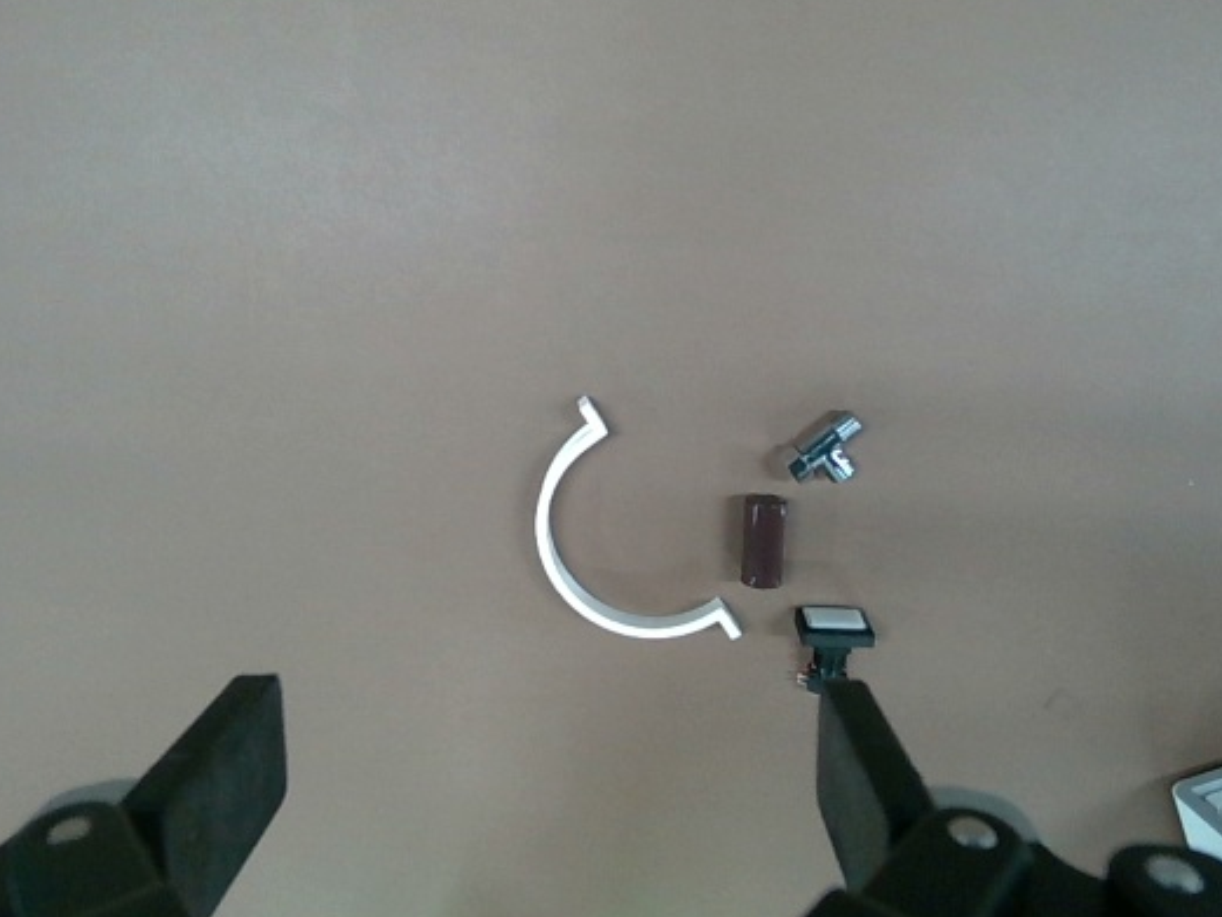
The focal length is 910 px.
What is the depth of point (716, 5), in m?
0.60
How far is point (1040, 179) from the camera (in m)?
0.62
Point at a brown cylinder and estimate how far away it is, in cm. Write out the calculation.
Location: (763, 542)
Opposite edges: (763, 496), (763, 589)
Size in pixels = 589 - 496 = 93 px
Physical size ≈ 6.5 cm
Depth = focal length × physical size / size in pixels = 910 × 6.5 / 93 = 63.6 cm
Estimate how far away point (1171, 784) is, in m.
0.68
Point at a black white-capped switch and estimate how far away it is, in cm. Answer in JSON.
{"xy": [836, 629], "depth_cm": 63.4}
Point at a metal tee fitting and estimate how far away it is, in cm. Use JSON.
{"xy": [824, 449], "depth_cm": 62.5}
